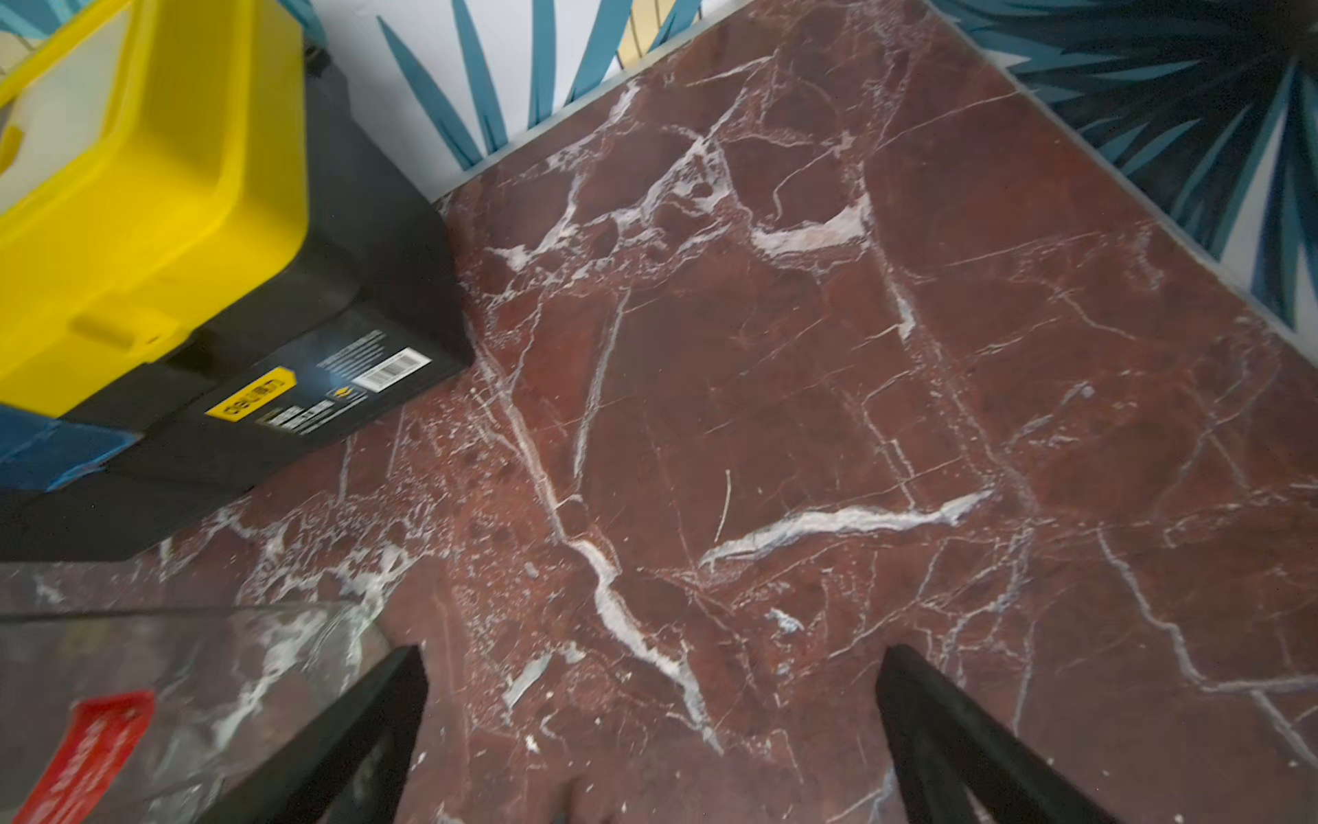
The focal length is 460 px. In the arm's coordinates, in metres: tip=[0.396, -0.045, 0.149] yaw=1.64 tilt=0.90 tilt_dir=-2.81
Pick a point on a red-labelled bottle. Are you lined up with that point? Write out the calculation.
Red-labelled bottle: pixel (143, 699)
Going straight down, the gripper lands at: (738, 641)
Gap right in the picture ≈ -0.200 m
Gap up in the picture ≈ -0.018 m
Picture right, in the arm's axes = (cos(yaw), sin(yaw)) = (cos(1.64), sin(1.64)) = (-0.069, 0.998)
Picture up, in the arm's axes = (-sin(yaw), cos(yaw)) = (-0.998, -0.069)
Move = gap right × picture right + gap up × picture up = -0.200 × (-0.069, 0.998) + (-0.018) × (-0.998, -0.069) = (0.032, -0.198) m
Goal = tip + move = (0.396, -0.045) + (0.032, -0.198) = (0.428, -0.243) m
Distance to move = √(0.032² + (-0.198)²) = 0.201 m
Lined up (within 0.02 m)? 0.201 ≥ 0.02, so no
